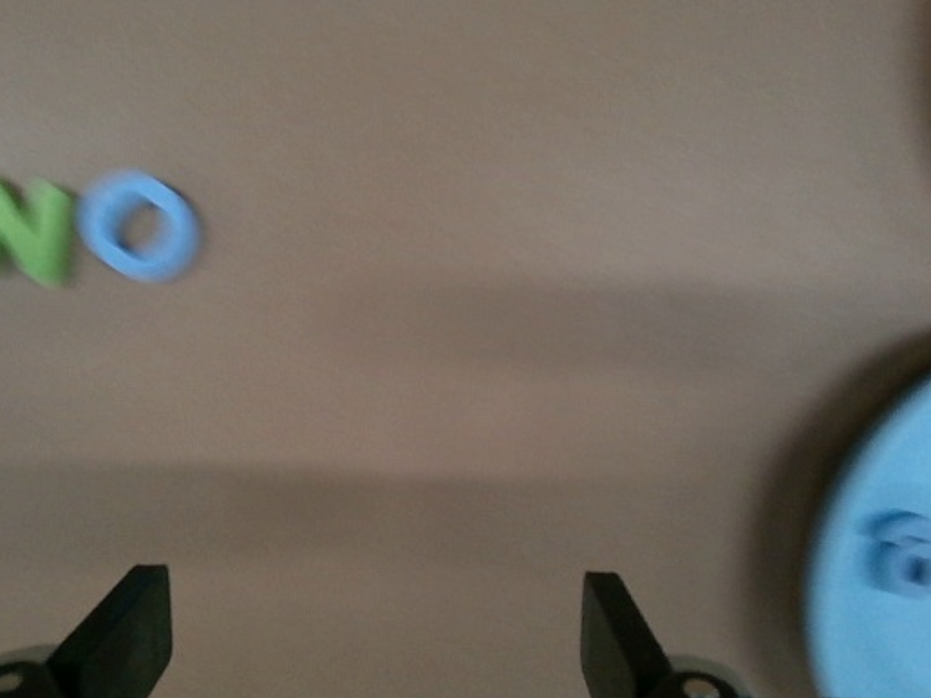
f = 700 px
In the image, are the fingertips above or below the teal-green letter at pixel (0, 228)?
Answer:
In the image, the fingertips are below the teal-green letter at pixel (0, 228).
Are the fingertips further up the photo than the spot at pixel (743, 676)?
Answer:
Yes.
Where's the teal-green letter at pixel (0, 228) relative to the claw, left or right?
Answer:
Going by the photo, left.
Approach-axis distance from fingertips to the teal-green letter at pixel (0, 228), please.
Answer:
Something like 6.9 cm.
